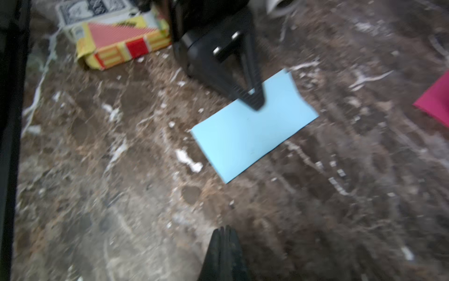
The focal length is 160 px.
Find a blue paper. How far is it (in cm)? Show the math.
Position in the image: (240, 133)
Edges: (237, 99), (271, 150)
Size in pixels = √((271 - 237)² + (150 - 99)²) = 61 px
Real size ≈ 5.8 cm
Depth = focal length · real size / size in pixels = 160 · 5.8 / 61 = 15.2 cm
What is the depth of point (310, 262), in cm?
11.5
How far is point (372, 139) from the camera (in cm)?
16.0
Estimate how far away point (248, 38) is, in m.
0.142
